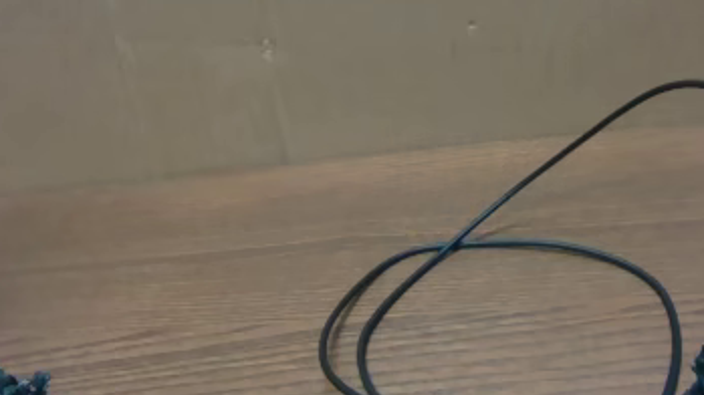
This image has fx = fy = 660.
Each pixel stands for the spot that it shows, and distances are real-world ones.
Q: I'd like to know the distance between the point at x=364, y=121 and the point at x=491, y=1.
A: About 16.3cm
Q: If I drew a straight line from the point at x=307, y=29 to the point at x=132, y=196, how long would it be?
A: About 24.2cm
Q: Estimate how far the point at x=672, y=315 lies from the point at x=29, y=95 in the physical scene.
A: About 61.9cm
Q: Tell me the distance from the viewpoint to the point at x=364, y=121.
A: About 63.5cm
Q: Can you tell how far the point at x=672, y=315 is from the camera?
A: About 36.5cm
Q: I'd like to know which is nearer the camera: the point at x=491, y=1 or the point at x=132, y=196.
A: The point at x=491, y=1
